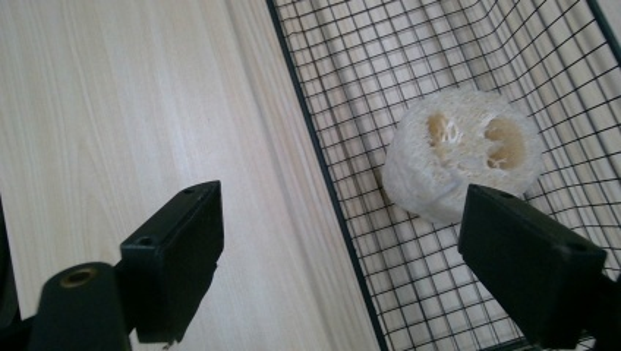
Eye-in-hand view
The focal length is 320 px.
**Could you estimate how far point x=227, y=280 is from the camera?**
It's 0.220 metres away.

**Say whether the loofah is located less than 0.2 metres from the camera that shot this. (Use None if it's out of view.)**
Yes

**Give the depth of point x=344, y=180 relative to the camera.**
About 0.224 metres.

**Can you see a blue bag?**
No

